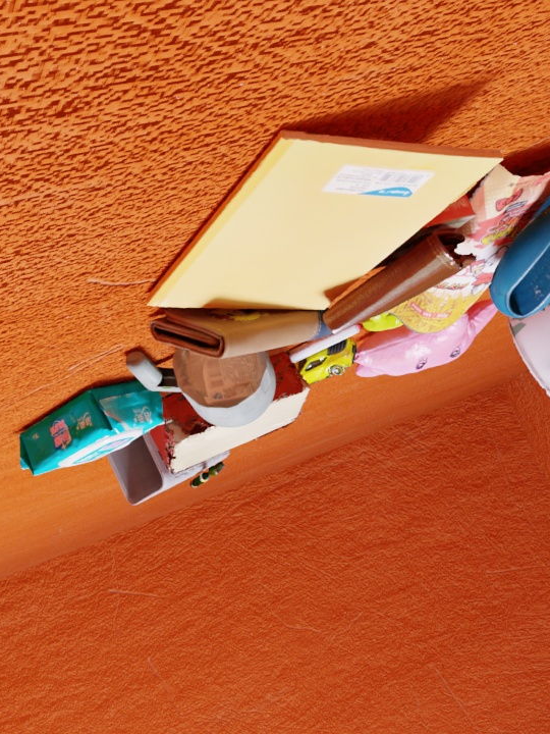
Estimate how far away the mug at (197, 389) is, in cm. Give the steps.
Endpoints: (133, 374), (276, 379)
Real size ≈ 12.5 cm
Apparent size = √((276 − 133)² + (379 − 374)²) = 143 px
Focal length ≈ 930 px
Depth = focal length × real size ÷ apparent size = 930 × 12.5 ÷ 143 = 81.3 cm
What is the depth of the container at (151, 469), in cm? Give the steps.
Endpoints: (126, 499), (228, 452)
Real size ≈ 13.4 cm
Apparent size = √((228 − 126)² + (499 − 452)²) = 112 px
Depth = focal length × real size ÷ apparent size = 930 × 13.4 ÷ 112 = 111.3 cm
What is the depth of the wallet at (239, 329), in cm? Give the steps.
Endpoints: (150, 331), (328, 333)
Real size ≈ 13.5 cm
Apparent size = √((328 − 150)² + (333 − 331)²) = 178 px
Depth = focal length × real size ÷ apparent size = 930 × 13.5 ÷ 178 = 70.5 cm
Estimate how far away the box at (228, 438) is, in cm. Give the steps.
Endpoints: (154, 442), (303, 380)
Real size ≈ 17.4 cm
Apparent size = √((303 − 154)² + (442 − 380)²) = 161 px
Depth = focal length × real size ÷ apparent size = 930 × 17.4 ÷ 161 = 100.5 cm
